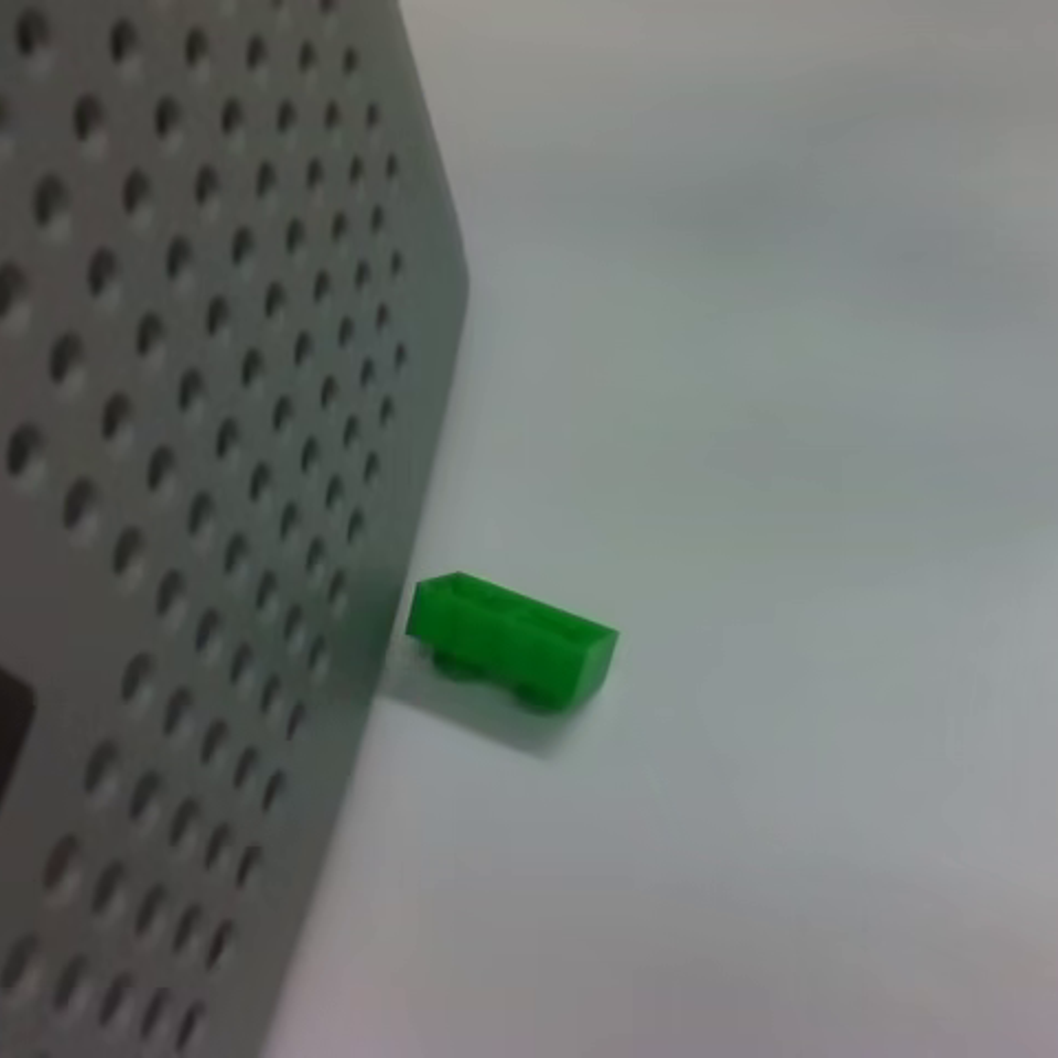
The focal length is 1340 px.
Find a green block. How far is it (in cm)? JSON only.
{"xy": [488, 633], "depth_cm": 21.8}
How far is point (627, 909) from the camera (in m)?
0.208
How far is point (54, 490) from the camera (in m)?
0.128
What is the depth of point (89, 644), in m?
0.137
